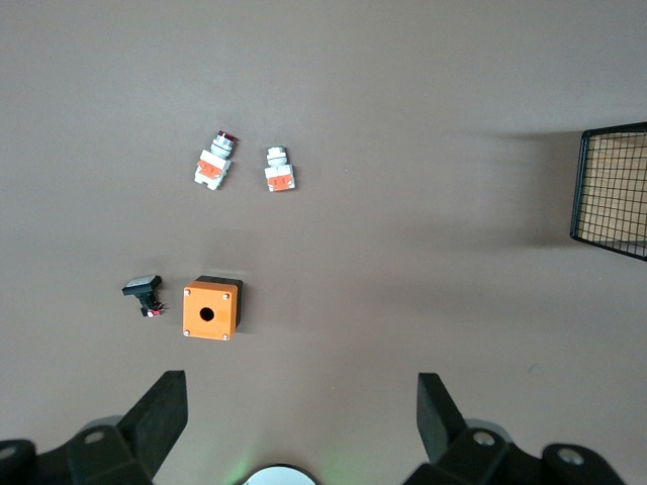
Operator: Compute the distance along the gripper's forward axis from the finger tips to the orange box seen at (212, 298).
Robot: ~0.406 metres
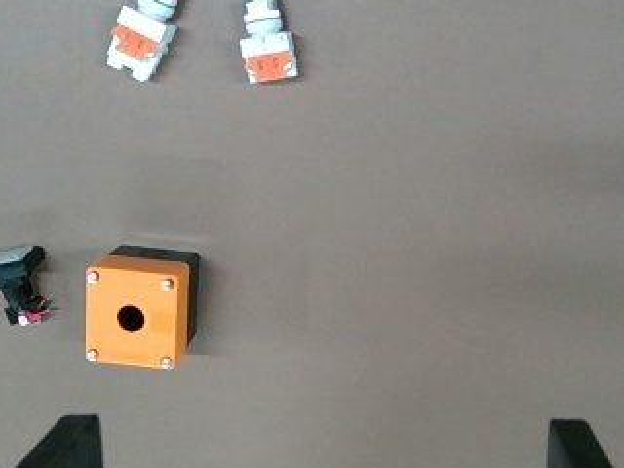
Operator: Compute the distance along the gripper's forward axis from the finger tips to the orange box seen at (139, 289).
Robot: ~0.411 metres
